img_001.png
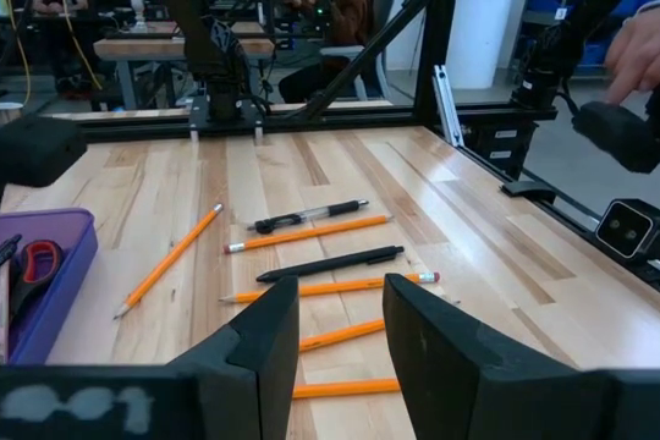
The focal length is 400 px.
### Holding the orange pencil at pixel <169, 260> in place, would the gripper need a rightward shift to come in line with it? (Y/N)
N

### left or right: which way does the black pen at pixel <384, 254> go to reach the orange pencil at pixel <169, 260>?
Left

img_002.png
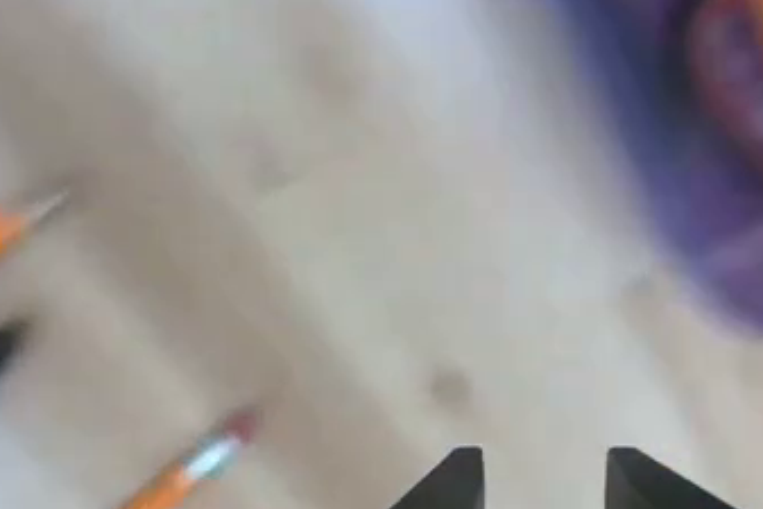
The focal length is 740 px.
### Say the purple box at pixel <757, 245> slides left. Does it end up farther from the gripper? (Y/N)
N

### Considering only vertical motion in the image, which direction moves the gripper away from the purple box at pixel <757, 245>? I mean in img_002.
Down

